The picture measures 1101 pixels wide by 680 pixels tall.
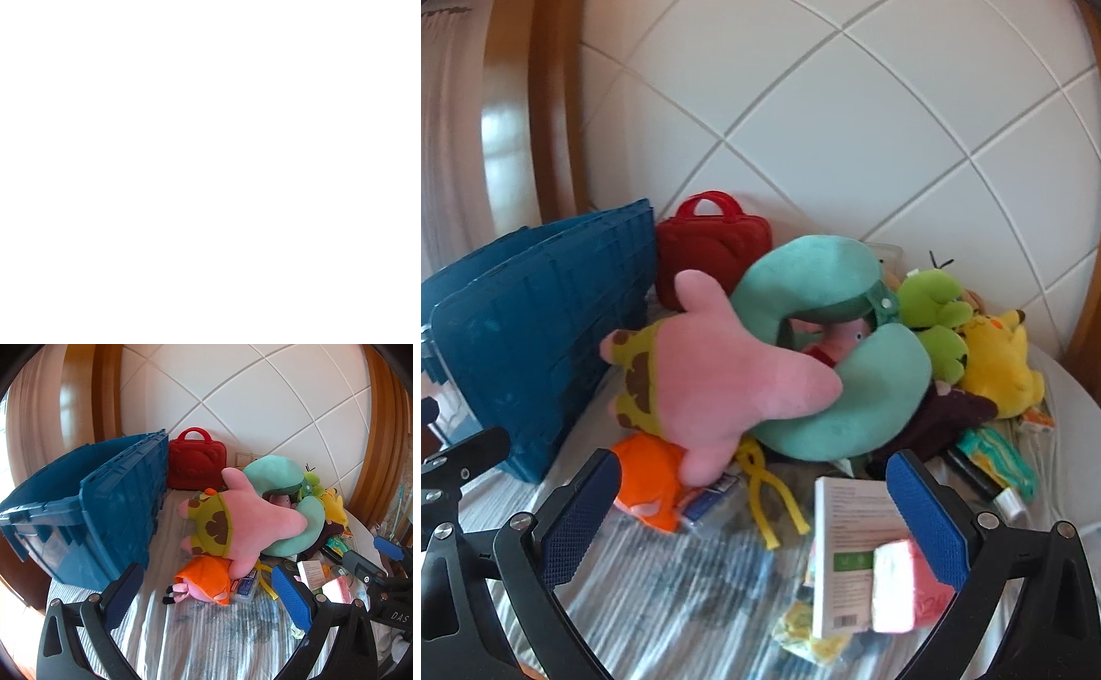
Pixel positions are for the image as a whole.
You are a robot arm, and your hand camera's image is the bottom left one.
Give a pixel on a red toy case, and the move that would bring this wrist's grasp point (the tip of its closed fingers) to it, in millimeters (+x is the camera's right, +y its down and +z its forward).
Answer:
(197,460), offset (-36, -285, 517)

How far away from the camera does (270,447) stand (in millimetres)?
712

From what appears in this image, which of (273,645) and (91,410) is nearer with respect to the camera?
(273,645)

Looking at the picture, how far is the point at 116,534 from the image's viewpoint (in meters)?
0.20

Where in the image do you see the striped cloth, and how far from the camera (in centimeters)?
(206, 641), 25.8 centimeters

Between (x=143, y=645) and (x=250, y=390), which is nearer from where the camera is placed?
(x=143, y=645)

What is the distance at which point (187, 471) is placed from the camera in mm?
676

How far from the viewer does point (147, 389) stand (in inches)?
22.25

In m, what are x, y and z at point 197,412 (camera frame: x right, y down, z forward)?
(-0.040, -0.518, 0.647)

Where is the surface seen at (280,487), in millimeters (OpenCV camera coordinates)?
(200, -85, 389)

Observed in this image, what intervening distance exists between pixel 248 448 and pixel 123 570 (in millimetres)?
765

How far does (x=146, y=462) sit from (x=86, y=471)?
0.47 meters

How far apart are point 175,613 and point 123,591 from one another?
285 mm

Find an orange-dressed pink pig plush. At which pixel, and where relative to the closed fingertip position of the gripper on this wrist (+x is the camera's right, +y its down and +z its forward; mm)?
[203, 581], offset (-4, 91, 169)

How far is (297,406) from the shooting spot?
1.792 feet

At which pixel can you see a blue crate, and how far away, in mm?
(85, 512), 133 mm

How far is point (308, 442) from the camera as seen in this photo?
654 mm

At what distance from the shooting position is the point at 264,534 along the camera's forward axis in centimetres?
29.3

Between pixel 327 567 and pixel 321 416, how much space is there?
766 millimetres

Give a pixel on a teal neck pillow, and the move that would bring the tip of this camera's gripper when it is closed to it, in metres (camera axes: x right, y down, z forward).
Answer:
[284, 488], offset (0.213, -0.116, 0.258)

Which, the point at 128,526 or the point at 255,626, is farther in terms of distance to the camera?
the point at 255,626

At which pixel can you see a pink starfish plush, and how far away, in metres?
(245,522), 0.290 metres

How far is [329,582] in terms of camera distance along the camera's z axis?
10.31 inches
